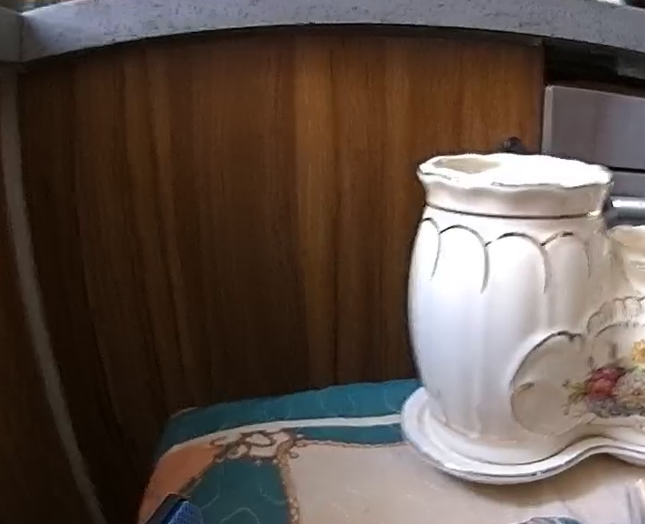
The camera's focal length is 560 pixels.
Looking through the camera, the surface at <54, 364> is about 49 centimetres away.
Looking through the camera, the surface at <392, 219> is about 48 centimetres away.
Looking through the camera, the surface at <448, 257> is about 22 centimetres away.
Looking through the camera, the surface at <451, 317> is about 22 centimetres away.
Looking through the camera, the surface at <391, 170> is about 47 centimetres away.
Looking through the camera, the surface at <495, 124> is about 47 centimetres away.
